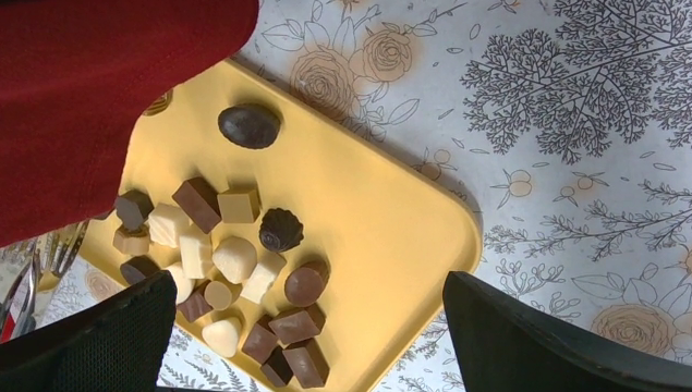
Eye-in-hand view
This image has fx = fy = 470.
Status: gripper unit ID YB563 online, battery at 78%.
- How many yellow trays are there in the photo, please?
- One
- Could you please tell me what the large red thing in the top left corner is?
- Red fabric
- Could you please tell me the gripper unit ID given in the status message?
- YB563
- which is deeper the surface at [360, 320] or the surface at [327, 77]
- the surface at [360, 320]
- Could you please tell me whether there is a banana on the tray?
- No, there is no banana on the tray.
